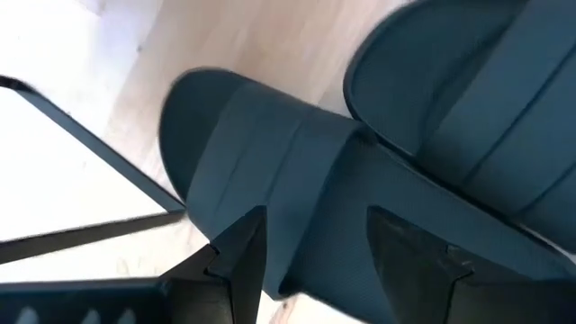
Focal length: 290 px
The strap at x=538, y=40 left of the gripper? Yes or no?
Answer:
no
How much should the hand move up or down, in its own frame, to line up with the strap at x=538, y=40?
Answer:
6.2 cm up
